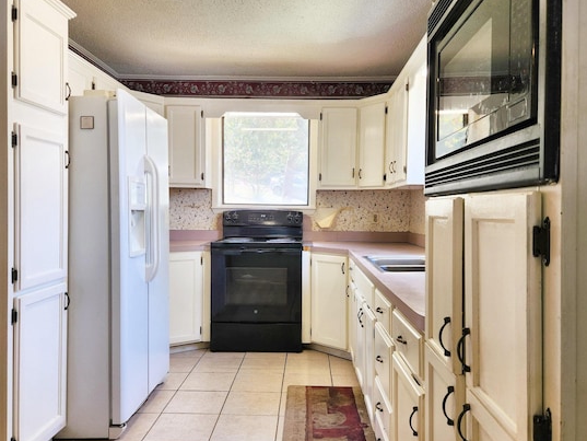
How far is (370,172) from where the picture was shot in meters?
3.62

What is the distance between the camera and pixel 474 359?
2.93ft

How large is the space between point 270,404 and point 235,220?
71.7 inches

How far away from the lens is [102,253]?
7.08ft

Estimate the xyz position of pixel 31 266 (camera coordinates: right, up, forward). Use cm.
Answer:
(-111, -19, 180)

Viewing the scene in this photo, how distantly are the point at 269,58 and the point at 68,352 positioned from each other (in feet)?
8.26

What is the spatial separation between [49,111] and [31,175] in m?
0.33

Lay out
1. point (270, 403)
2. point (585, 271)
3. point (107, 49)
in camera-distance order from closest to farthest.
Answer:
1. point (585, 271)
2. point (270, 403)
3. point (107, 49)

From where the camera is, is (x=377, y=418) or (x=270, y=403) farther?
(x=270, y=403)

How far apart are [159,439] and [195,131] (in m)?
2.44

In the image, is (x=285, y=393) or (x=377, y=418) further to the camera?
(x=285, y=393)

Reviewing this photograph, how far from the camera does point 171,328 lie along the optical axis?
3467 millimetres

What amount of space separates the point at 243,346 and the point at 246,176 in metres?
1.55

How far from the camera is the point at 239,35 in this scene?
9.77 feet

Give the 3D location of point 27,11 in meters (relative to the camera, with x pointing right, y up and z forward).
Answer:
(-1.08, 0.85, 1.75)

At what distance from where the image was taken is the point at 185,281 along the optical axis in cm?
350

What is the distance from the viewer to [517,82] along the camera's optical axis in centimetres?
70

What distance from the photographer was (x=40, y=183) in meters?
1.87

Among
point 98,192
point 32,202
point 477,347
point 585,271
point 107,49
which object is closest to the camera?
point 585,271

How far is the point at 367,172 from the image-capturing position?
11.9 feet

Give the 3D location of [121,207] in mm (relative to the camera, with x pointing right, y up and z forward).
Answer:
(-863, 66, 2159)

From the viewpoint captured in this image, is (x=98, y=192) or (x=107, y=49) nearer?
(x=98, y=192)

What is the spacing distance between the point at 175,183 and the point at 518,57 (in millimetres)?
3319
